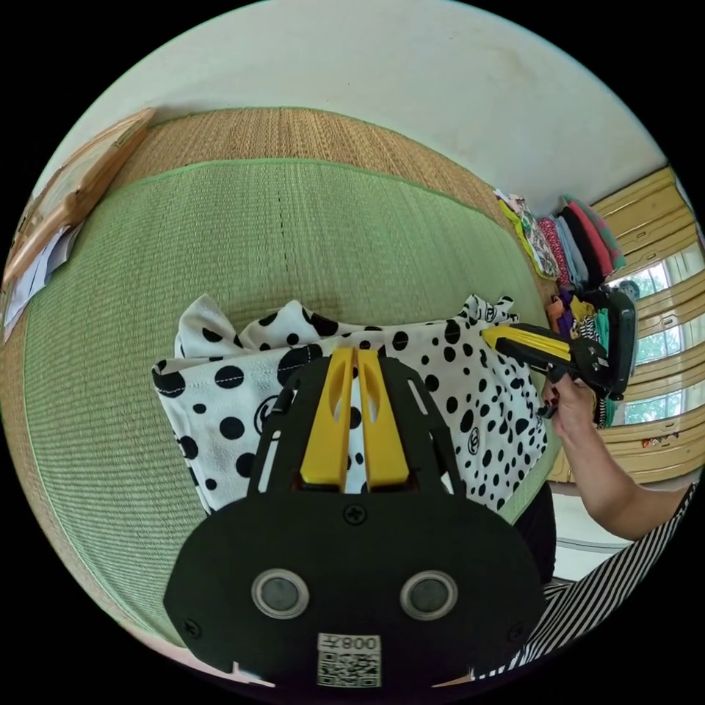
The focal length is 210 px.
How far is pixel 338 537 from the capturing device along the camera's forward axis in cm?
4.2

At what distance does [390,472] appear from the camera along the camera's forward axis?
64mm

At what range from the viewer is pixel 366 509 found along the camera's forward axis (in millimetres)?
49

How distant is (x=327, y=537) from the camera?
0.042 metres

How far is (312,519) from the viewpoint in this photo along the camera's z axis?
4.6 centimetres

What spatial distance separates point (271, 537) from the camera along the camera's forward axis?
40mm

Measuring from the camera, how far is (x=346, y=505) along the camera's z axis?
0.161 ft

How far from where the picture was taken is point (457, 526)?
42mm

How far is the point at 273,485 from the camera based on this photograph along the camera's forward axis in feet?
0.189
